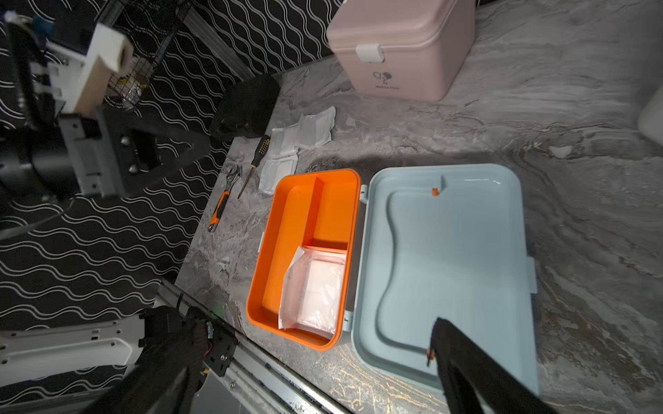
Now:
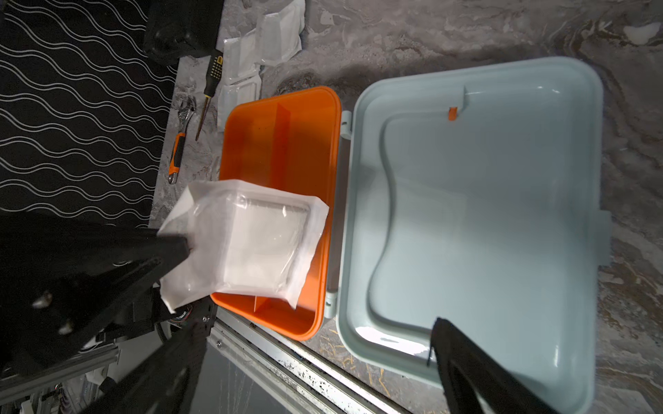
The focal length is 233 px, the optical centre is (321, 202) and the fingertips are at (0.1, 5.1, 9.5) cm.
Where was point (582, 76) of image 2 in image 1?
[509, 175]
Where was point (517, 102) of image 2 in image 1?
[476, 188]
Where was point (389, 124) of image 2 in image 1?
[393, 195]
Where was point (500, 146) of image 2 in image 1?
[467, 215]
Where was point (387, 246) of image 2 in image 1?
[391, 281]
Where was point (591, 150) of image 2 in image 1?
[518, 222]
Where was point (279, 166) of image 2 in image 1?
[313, 221]
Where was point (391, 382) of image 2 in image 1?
out of view
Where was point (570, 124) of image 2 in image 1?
[508, 203]
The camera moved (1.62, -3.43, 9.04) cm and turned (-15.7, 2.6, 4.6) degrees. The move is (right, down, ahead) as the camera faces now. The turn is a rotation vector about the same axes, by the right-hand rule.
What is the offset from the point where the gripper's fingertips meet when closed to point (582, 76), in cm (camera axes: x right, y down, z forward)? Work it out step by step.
Same point in image 1: (509, 175)
Lens distortion: small
Corrected for the turn = (509, 175) rotated by (15.7, -2.6, -4.6) degrees = (501, 93)
Shift in x = 501 - 582 = -81 px
Pixels from centre = 501 - 321 = 180 px
Depth = (focal length · move right - pixels from centre · move ahead) / shift = (233 · 1.62 - 180 · 9.04) / (-81) = (377.46 - 1627.2) / (-81) = -1249.74 / (-81) = 15.4 cm
Right of the camera ≈ 17.4 cm
Down from the camera ≈ -7.8 cm
Offset = (right, down, depth) - fingertips = (17.4, -7.8, 15.4) - (0.1, 5.1, 9.5) = (17.3, -12.9, 5.9) cm
Between the fingers? no
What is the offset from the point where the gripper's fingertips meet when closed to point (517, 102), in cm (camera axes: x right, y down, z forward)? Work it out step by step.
Same point in image 1: (476, 188)
Lens distortion: small
Corrected for the turn = (476, 188) rotated by (15.7, -2.6, -4.6) degrees = (466, 110)
Shift in x = 466 - 517 = -51 px
Pixels from centre = 466 - 321 = 145 px
Depth = (focal length · move right - pixels from centre · move ahead) / shift = (233 · 1.62 - 145 · 9.04) / (-51) = (377.46 - 1310.8) / (-51) = -933.34 / (-51) = 18.3 cm
Right of the camera ≈ 15.6 cm
Down from the camera ≈ -7.4 cm
Offset = (right, down, depth) - fingertips = (15.6, -7.4, 18.3) - (0.1, 5.1, 9.5) = (15.5, -12.5, 8.8) cm
Between the fingers? no
